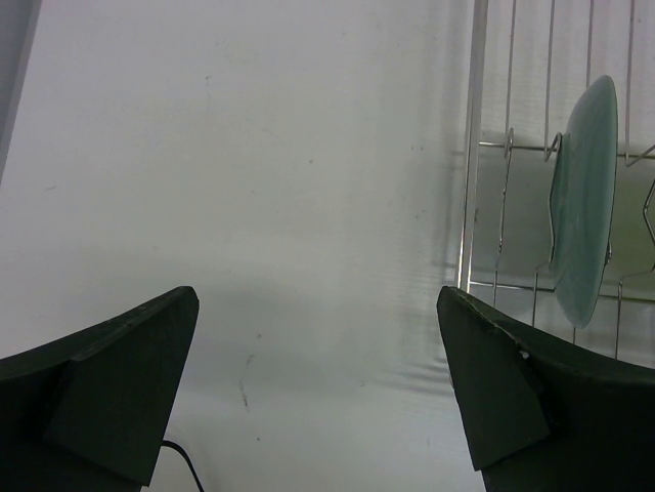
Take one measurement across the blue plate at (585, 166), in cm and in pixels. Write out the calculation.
Real size ~ 12.7 cm
Edge pixels: (568, 319), (596, 80)
Apparent size = sqrt((596 - 568)**2 + (319 - 80)**2) = 241 px
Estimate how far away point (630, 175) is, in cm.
31.6
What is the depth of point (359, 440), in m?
0.317
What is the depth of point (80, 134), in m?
0.364
